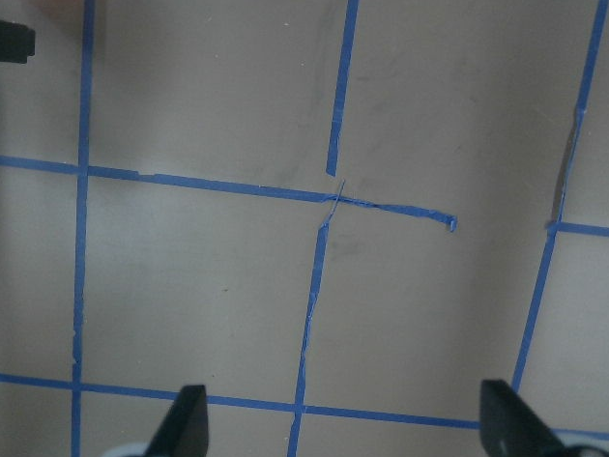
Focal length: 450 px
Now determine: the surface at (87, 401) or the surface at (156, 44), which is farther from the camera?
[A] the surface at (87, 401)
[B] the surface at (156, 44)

A

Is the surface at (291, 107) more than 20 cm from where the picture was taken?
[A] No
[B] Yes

B

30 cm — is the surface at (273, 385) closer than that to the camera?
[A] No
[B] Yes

A

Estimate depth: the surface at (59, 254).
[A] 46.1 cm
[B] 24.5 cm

A

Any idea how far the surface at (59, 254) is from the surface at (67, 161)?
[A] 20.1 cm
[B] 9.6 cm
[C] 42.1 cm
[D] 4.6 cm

B

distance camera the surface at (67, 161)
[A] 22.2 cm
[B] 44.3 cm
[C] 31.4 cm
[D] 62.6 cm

B

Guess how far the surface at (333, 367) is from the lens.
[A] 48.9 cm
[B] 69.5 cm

A

